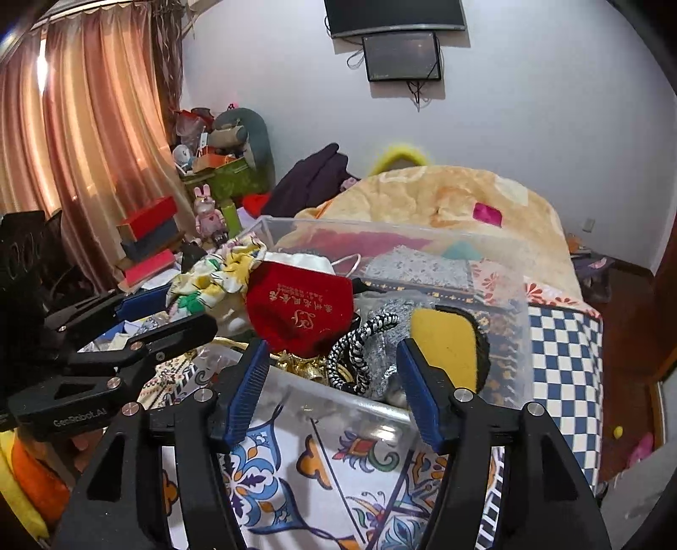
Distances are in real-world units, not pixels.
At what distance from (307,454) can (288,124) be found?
1.801 m

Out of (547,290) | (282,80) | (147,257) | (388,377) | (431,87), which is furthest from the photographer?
(282,80)

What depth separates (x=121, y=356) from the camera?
0.092m

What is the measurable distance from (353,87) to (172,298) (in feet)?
5.120

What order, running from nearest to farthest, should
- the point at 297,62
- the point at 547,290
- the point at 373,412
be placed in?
the point at 373,412
the point at 547,290
the point at 297,62

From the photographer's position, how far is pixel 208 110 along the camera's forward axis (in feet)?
4.923

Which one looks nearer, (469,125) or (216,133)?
(469,125)

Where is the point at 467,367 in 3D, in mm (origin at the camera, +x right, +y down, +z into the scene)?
(70, 45, 116)

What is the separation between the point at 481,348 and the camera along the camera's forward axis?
0.476ft

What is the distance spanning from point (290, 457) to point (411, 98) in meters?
1.568

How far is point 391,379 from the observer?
0.149 meters

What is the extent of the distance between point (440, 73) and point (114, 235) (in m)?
2.114

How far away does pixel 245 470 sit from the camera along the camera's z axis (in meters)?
0.147

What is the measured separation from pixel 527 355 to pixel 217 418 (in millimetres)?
232

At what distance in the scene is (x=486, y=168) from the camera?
47.30 inches

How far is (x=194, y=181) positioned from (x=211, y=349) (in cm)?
171.6

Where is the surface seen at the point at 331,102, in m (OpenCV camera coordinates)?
(-0.001, -1.079, 1.318)

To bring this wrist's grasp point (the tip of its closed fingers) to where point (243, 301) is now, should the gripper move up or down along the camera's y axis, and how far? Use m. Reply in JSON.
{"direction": "up", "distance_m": 0.023}

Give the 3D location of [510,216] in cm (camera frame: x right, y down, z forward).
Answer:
(48.4, -17.3, 57.3)

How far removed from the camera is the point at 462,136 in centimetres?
115.3

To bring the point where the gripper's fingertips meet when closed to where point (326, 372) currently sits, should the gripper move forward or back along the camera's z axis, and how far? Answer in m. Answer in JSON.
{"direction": "forward", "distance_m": 0.034}

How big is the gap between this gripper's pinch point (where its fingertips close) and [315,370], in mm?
39

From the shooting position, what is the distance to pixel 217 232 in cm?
106.3

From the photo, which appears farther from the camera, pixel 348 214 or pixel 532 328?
pixel 348 214

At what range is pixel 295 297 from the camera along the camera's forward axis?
0.560 ft

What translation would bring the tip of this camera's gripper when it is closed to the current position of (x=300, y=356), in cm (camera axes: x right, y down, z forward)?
(-2.0, 1.1, 3.1)

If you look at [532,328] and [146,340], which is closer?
[146,340]
